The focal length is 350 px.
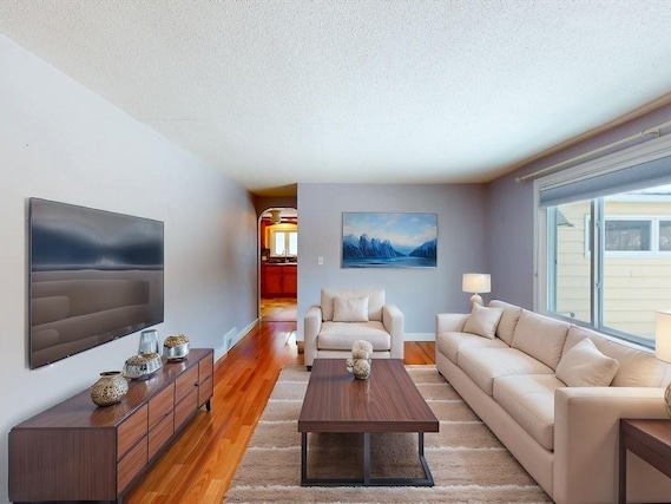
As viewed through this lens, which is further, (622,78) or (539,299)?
(539,299)

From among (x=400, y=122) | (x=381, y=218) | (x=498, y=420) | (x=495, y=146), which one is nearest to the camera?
(x=498, y=420)

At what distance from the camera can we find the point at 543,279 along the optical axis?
3.84m

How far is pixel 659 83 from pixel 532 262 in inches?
88.3

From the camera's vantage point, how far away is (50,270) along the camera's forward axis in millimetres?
1913

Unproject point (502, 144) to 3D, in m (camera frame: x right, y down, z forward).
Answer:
(1.60, -1.03, 3.32)

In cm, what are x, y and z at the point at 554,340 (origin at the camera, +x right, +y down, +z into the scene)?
(171, 69, 268)

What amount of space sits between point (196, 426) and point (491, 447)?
7.02 ft

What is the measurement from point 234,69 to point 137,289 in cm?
170

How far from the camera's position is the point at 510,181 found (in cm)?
456

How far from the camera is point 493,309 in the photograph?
11.7ft

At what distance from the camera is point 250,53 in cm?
184

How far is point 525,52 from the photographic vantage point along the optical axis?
1782 mm

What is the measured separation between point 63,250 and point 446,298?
466cm

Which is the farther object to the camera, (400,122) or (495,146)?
(495,146)

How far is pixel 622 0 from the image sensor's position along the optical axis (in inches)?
55.9

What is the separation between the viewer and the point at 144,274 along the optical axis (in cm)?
274

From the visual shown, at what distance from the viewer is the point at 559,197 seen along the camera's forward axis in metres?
3.48

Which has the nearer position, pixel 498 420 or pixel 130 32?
pixel 130 32

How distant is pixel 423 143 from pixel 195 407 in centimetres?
295

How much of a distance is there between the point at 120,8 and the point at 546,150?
3622 mm

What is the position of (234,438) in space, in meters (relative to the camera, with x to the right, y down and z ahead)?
(-0.71, 1.32, 2.53)

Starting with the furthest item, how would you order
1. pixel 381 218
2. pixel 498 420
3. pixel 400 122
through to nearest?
pixel 381 218
pixel 400 122
pixel 498 420
